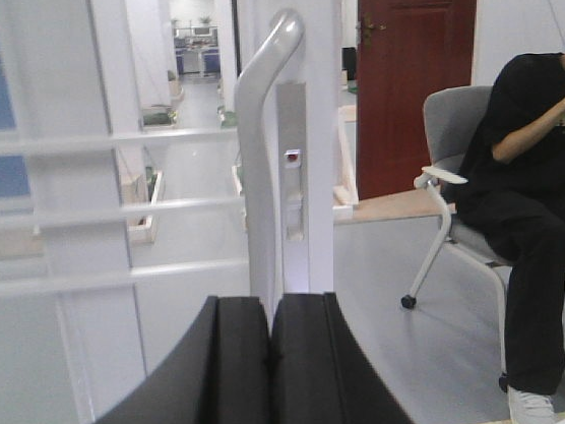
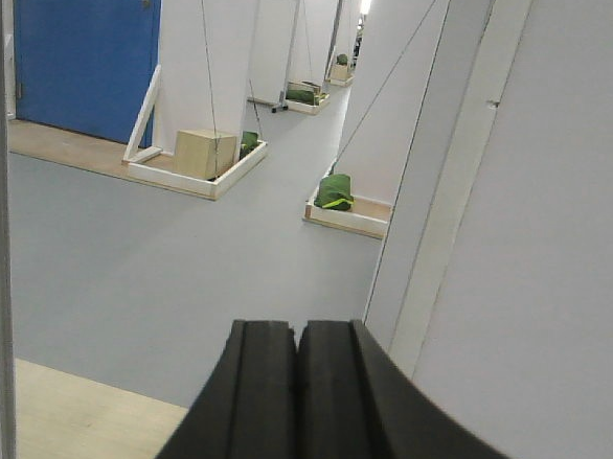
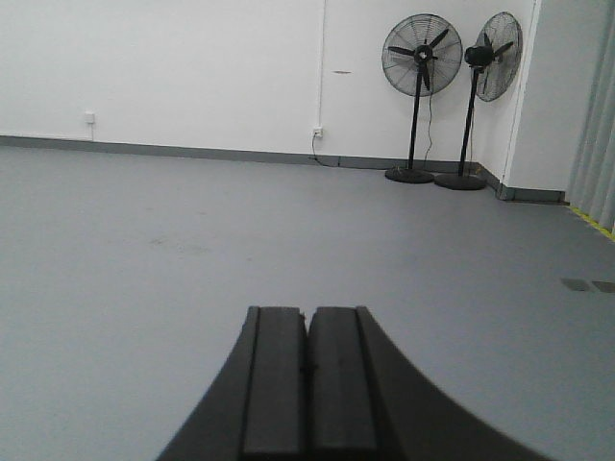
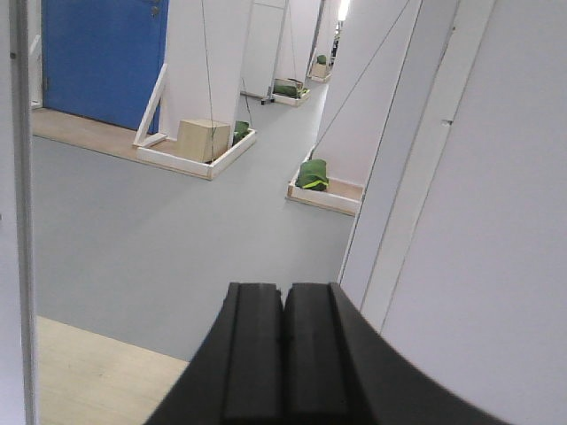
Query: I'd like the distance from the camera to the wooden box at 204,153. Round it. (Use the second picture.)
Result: 285 centimetres
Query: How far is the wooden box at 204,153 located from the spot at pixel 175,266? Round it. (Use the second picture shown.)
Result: 92 centimetres
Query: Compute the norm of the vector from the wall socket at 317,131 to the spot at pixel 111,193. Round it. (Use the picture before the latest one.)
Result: 173 centimetres
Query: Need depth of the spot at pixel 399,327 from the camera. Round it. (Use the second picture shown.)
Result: 53 centimetres
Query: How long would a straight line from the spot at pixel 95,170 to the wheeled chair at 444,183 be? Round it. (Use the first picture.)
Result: 147 centimetres
